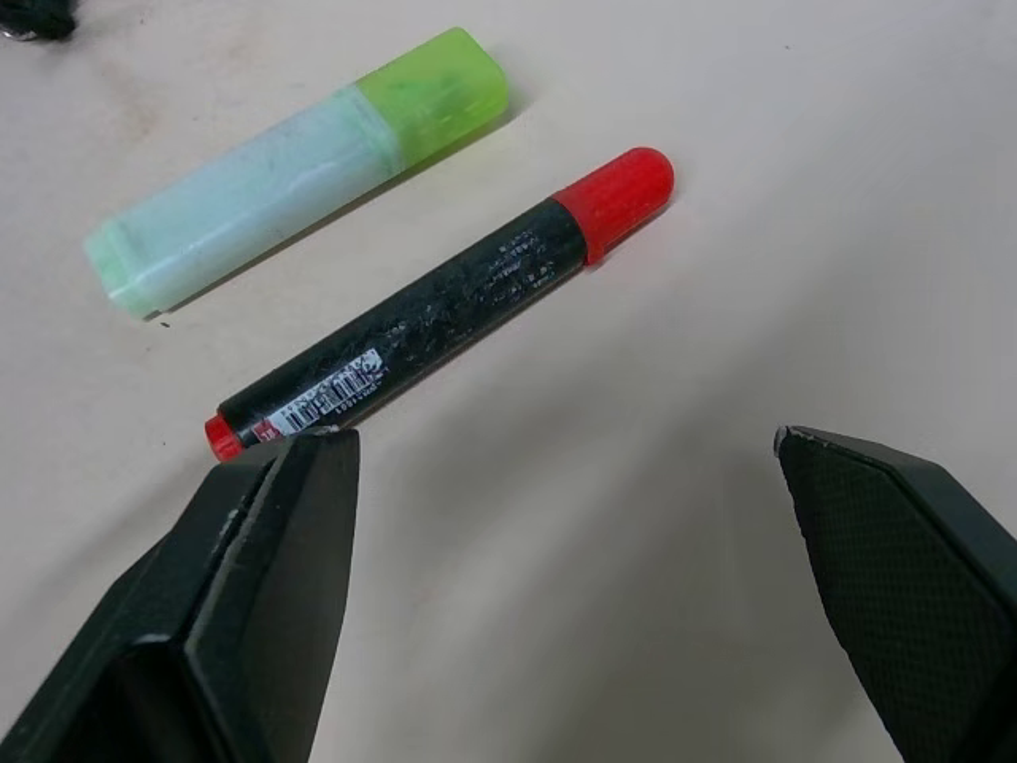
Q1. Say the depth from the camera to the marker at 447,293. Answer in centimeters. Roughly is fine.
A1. 13 cm

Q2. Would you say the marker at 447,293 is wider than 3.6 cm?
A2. No

